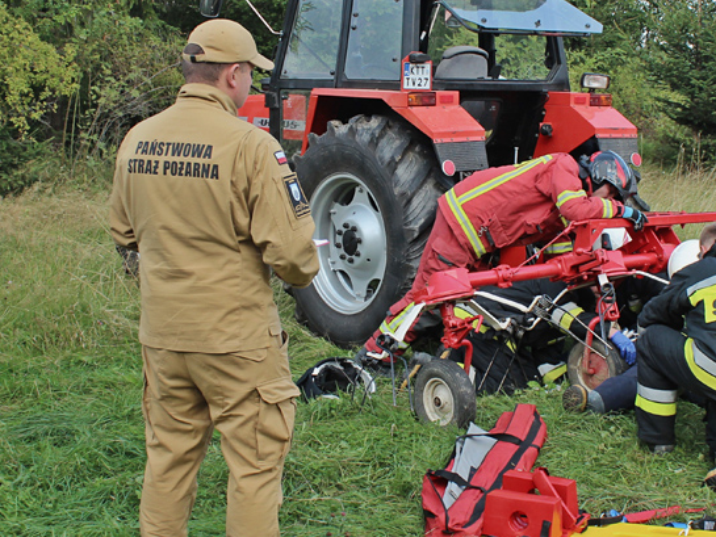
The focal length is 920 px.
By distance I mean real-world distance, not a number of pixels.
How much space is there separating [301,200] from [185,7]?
10.5 meters

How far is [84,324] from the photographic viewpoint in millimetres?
5598

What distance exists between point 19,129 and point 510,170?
679 centimetres

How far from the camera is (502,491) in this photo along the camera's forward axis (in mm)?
3399

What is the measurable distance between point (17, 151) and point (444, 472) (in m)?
8.15

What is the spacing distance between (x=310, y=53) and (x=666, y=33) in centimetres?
678

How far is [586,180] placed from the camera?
5.40 metres

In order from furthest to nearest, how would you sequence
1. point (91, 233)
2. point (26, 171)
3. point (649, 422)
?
point (26, 171), point (91, 233), point (649, 422)

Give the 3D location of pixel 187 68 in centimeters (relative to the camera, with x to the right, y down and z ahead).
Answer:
(-49, -58, 263)

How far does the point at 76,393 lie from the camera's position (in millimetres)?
4757

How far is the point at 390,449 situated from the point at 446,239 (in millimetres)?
1502

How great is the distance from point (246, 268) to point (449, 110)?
3.06m

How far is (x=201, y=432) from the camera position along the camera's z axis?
2.78 m

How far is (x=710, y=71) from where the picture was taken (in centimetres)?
1065

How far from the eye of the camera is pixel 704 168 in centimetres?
1101

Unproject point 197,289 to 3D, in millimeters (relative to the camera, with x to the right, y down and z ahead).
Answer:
(-453, 60, 2582)

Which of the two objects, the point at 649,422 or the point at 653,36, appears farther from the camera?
the point at 653,36

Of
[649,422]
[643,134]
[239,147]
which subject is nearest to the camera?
[239,147]

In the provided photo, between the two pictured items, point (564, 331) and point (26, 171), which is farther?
point (26, 171)

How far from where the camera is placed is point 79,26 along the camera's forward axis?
1027 centimetres

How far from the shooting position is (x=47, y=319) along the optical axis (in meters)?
5.55

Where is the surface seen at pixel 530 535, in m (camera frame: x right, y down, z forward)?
(0.60, 0.93, 3.30)
